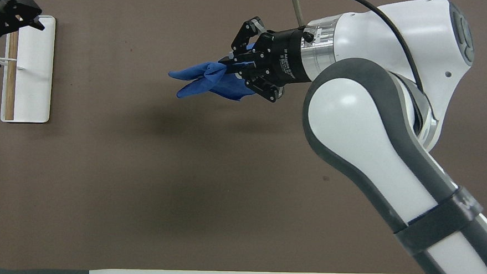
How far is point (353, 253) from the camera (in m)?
0.82
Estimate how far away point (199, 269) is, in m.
0.82
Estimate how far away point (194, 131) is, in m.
0.85
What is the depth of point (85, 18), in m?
0.86
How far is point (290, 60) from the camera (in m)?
0.49
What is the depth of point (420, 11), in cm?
38.5
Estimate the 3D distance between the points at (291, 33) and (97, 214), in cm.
60.8
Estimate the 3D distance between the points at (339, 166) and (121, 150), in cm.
63.1
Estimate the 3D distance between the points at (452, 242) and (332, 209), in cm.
56.8
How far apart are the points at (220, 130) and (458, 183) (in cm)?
53.8
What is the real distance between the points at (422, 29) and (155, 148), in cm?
63.6
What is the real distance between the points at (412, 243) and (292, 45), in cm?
26.9
